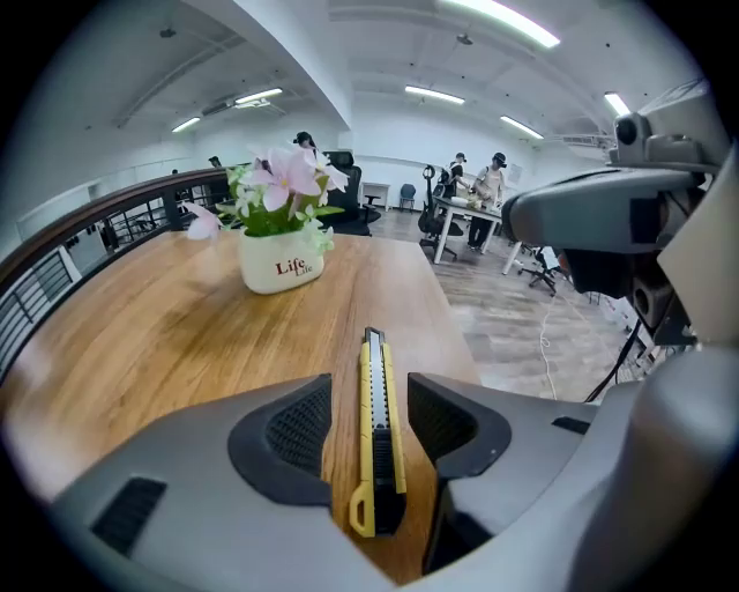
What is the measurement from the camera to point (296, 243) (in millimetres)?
217

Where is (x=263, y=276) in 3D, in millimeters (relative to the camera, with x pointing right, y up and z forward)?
(-141, 23, 210)

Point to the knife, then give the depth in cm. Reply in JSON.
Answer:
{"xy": [372, 431], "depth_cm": 10.1}

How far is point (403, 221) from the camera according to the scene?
3.91 m

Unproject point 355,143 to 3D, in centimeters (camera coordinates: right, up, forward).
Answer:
(-39.4, 387.0, 366.9)

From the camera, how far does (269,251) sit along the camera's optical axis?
200 mm

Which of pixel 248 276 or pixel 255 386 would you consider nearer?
pixel 255 386

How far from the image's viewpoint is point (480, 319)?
4.481ft

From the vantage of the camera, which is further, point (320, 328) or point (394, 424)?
point (320, 328)

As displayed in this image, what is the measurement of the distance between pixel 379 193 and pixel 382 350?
5.13 m

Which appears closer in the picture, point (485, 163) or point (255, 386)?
point (255, 386)

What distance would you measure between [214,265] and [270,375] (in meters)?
0.29

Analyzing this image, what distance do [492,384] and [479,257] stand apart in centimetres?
229.8

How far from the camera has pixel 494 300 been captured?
1622 millimetres

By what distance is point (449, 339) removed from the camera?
7.75 inches

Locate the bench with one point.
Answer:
[163,348]

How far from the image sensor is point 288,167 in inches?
5.42

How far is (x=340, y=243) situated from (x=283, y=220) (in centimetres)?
21.7

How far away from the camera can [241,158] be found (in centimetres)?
346.9
